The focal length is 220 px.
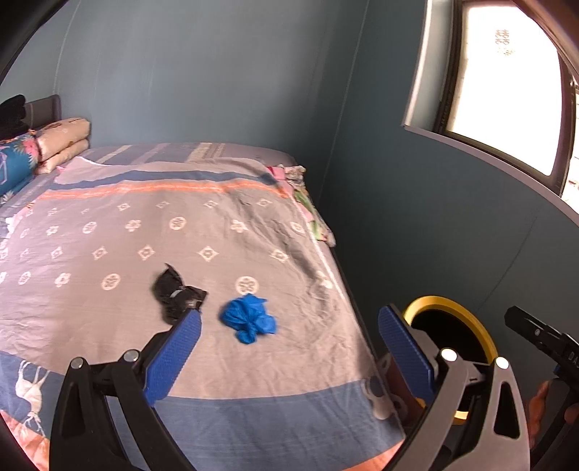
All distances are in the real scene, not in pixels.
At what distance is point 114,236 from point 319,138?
151.8cm

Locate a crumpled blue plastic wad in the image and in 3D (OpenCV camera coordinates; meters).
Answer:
(249, 321), at (-0.064, 0.119, 0.334)

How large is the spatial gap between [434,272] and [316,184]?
1.33m

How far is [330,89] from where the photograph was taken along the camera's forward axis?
4.317 ft

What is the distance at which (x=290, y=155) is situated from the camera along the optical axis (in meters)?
1.56

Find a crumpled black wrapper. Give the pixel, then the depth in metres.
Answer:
(176, 294), 0.335 metres

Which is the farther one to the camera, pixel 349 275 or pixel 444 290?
pixel 349 275

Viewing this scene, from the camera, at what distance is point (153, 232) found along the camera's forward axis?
1.568 feet

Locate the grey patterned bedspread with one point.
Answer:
(109,203)

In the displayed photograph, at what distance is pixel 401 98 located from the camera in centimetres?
76.0

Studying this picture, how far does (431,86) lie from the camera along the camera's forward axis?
2.107 feet

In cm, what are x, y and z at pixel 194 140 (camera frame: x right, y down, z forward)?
(-71.9, -79.5, 143.2)

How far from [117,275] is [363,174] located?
1.18 metres

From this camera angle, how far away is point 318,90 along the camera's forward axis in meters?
1.32

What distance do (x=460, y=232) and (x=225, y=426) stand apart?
714 mm

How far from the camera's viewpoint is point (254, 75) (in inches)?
47.56

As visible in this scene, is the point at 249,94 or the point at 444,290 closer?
the point at 444,290

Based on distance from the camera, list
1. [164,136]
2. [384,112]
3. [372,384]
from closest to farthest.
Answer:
1. [372,384]
2. [384,112]
3. [164,136]

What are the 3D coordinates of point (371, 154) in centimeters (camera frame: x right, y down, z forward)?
(43.0, -48.5, 105.1)

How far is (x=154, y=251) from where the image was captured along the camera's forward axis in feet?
1.44

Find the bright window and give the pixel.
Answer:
[506, 94]
